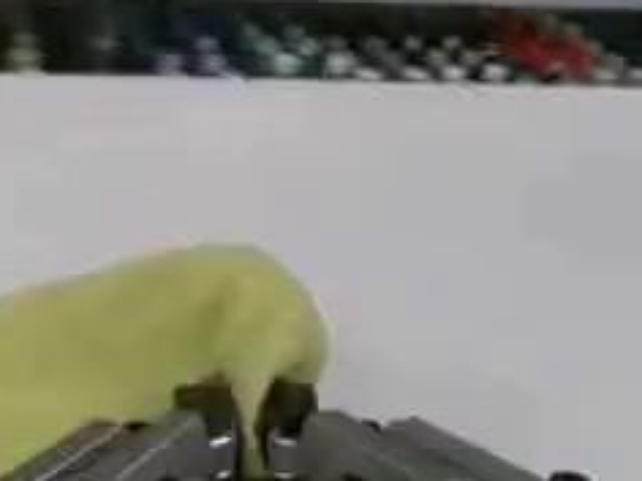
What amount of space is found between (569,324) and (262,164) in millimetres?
192

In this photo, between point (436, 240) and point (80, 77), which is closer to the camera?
point (436, 240)

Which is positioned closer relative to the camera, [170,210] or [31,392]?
[31,392]

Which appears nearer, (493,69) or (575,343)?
(575,343)

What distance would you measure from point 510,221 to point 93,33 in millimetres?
651

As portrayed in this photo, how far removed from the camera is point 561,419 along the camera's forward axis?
400 mm

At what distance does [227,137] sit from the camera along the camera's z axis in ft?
1.82

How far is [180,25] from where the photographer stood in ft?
4.33

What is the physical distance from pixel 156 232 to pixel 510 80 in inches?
43.04

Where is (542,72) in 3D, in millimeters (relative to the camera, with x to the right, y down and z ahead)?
(345, -270, 1473)

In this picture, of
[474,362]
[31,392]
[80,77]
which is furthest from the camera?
[80,77]

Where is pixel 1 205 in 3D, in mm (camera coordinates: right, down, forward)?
(-162, -18, 438)

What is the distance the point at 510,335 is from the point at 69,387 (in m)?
0.21

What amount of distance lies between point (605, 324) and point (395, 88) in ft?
0.90

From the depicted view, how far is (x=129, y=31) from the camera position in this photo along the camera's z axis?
100.7 cm

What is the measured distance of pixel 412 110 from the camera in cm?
65.4

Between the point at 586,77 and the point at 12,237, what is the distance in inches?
48.70

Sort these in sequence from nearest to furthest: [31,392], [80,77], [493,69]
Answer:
1. [31,392]
2. [80,77]
3. [493,69]

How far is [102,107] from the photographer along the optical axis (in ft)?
1.82

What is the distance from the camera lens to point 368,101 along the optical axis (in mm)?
652

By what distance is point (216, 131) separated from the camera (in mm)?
559

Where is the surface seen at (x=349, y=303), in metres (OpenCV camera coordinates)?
(0.012, 0.029, 0.434)

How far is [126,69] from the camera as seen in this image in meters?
1.02
